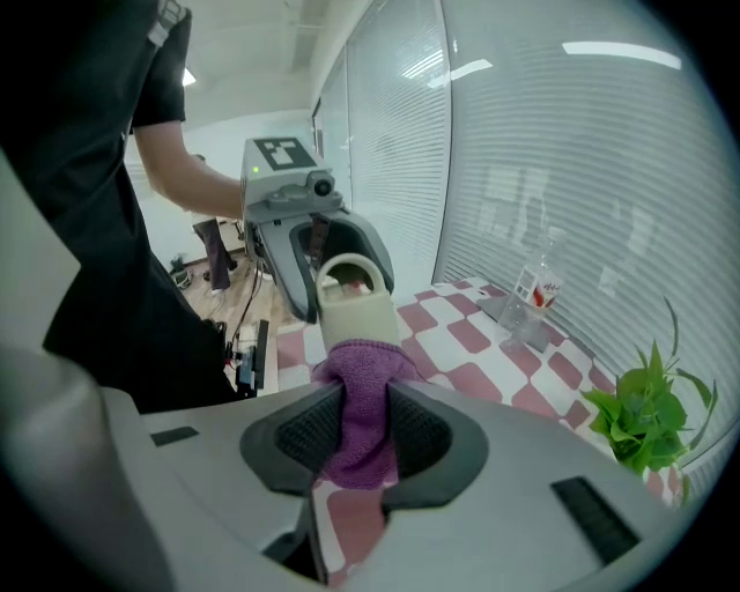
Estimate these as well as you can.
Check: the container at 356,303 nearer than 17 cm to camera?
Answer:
Yes
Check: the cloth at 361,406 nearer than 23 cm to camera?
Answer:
Yes
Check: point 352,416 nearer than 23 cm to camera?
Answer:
Yes
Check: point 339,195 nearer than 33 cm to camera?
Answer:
Yes
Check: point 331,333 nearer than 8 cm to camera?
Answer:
No
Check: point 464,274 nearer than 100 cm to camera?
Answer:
Yes
